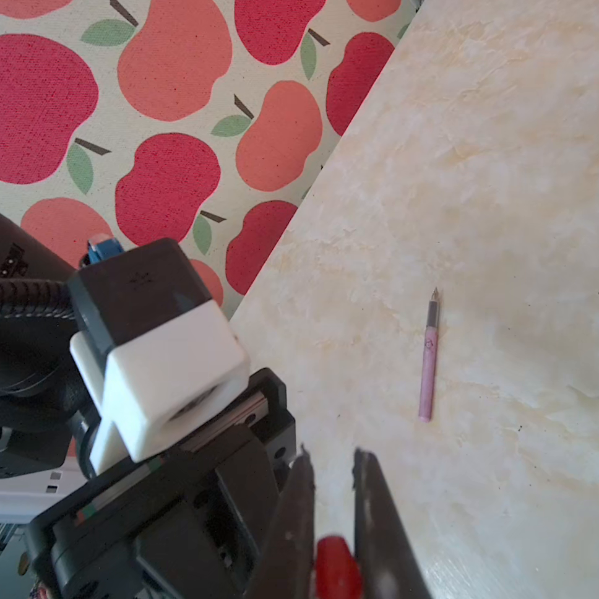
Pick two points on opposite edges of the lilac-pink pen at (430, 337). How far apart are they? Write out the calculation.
True size ≈ 12.4 cm
Opposite edges: (424, 420), (435, 288)
Apparent size = sqrt((435 - 424)^2 + (420 - 288)^2) = 132 px
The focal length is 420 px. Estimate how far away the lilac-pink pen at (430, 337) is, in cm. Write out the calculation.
Distance = focal length * true size / apparent size = 420 * 12.4 / 132 = 39.5 cm
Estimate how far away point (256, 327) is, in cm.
65.4
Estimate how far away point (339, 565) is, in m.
0.07
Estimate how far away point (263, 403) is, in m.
0.19
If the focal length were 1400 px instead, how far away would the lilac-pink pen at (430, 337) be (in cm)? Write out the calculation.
Distance = focal length * true size / apparent size = 1400 * 12.4 / 132 = 131.5 cm
